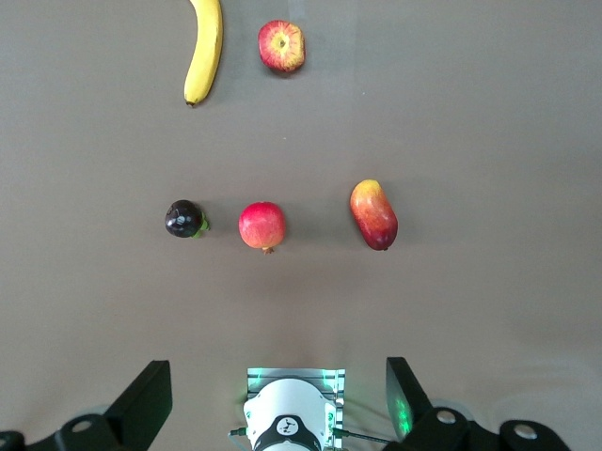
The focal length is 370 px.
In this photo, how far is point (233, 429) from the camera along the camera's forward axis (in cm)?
75.2

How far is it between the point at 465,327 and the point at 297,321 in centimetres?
31.8

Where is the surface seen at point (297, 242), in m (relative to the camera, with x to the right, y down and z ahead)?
(-0.011, 0.023, 0.644)

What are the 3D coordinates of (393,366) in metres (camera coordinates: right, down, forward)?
(0.035, 0.054, 0.141)

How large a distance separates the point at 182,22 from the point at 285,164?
0.872ft

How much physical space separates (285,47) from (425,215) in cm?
35.3

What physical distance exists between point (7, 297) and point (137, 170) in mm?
358

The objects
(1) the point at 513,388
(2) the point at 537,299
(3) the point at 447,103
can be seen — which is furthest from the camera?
(1) the point at 513,388

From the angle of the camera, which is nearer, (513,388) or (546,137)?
(546,137)

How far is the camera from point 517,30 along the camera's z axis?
0.550 metres

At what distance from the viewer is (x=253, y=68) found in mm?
570

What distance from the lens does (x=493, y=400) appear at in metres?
0.732

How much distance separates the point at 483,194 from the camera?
620mm

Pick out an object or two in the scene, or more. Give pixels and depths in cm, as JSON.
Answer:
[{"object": "banana", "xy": [204, 49], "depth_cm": 53.1}, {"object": "apple", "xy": [282, 46], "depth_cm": 51.7}]

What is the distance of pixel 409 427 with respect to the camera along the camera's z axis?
11.7 cm

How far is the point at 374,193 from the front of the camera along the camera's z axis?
580 mm

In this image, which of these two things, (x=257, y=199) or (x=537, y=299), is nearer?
(x=257, y=199)

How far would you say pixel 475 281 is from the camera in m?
0.662
